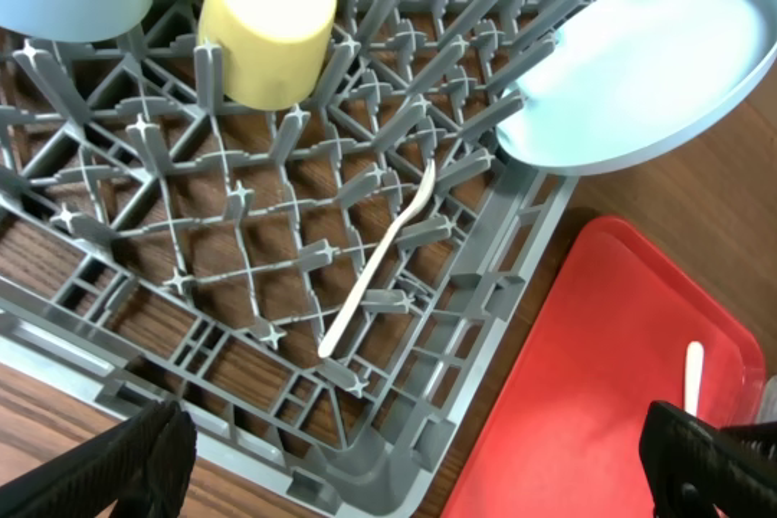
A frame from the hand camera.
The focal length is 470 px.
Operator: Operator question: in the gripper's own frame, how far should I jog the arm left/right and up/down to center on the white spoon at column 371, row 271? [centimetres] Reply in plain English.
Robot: The gripper should go 3.1 cm to the left and 7.6 cm down.
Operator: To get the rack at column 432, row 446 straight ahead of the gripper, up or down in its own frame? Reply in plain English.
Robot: In the gripper's own frame, pointing straight at the rack at column 432, row 446 requires the gripper to move down.
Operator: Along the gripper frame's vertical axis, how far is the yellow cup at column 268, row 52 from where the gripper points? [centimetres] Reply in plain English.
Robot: For the arm to point straight at the yellow cup at column 268, row 52, its up/down shift in the tool frame is 6.3 cm up.
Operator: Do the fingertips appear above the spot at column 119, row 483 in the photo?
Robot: Yes.
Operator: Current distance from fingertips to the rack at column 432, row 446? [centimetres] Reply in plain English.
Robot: 18.7 cm, roughly.
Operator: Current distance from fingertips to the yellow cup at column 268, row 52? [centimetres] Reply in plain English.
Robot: 21.5 cm, roughly.
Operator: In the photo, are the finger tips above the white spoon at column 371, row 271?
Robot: No.
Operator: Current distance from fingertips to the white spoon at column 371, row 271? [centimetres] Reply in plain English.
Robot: 22.9 cm, roughly.
